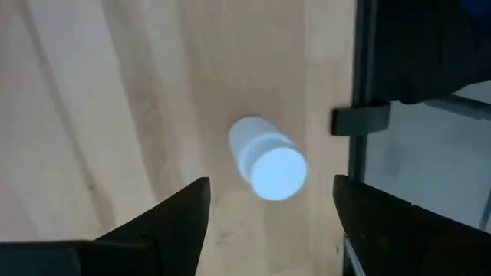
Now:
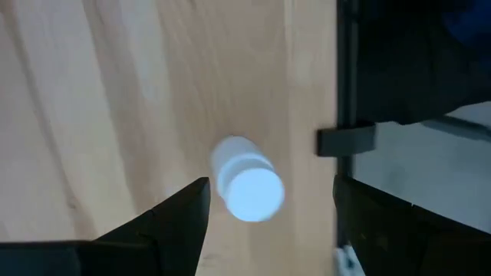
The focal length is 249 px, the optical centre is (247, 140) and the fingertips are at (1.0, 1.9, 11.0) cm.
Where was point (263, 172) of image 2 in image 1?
[287, 152]
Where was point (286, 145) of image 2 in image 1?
[302, 124]
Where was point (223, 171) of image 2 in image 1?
[245, 152]
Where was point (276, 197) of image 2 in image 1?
[300, 176]
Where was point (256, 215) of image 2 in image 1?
[279, 194]
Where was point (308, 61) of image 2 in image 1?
[326, 39]
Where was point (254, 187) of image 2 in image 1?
[278, 167]
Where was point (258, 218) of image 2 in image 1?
[282, 197]
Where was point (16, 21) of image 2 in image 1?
out of view
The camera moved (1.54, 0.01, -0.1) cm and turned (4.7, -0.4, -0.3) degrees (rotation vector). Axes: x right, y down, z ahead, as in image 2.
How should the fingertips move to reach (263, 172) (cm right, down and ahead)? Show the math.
Match in image 1: (287, 152)
Lens distortion: small
Without the rotation = (287, 152) rotated by (-4.7, 0.4, 0.3) degrees = (289, 173)
Parallax in x = 289 - 263 = 26 px
Pixels from centre = 289 - 247 = 42 px
Depth = (focal length * move right - pixels from centre * move ahead) / parallax = (249 * 1.54 - 42 * (-0.1)) / 26 = (383.46 - (-4.2)) / 26 = 387.66 / 26 = 14.9 cm
Right of the camera = (x - centre x) * depth / focal length = (263 - 247) * 14.9 / 249 = 1.0 cm
Down from the camera = (y - centre y) * depth / focal length = (172 - 140) * 14.9 / 249 = 1.9 cm
Offset = (right, down, depth) - fingertips = (1.0, 1.9, 14.9) - (1.0, 1.9, 11.0) = (0.0, 0.0, 3.9) cm
Is that point where the fingertips would close? no
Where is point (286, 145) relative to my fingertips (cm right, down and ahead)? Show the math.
Match in image 1: (302, 124)
Lens distortion: small
Without the rotation = (302, 124) rotated by (-4.7, 0.4, 0.3) degrees = (304, 145)
Parallax in x = 304 - 286 = 18 px
Pixels from centre = 304 - 247 = 57 px
Depth = (focal length * move right - pixels from centre * move ahead) / parallax = (249 * 1.54 - 57 * (-0.1)) / 18 = (383.46 - (-5.7)) / 18 = 389.16 / 18 = 21.6 cm
Right of the camera = (x - centre x) * depth / focal length = (286 - 247) * 21.6 / 249 = 3.4 cm
Down from the camera = (y - centre y) * depth / focal length = (145 - 140) * 21.6 / 249 = 0.4 cm
Offset = (right, down, depth) - fingertips = (3.4, 0.4, 21.6) - (1.0, 1.9, 11.0) = (2.4, -1.5, 10.6) cm
Is that point where the fingertips would close? no
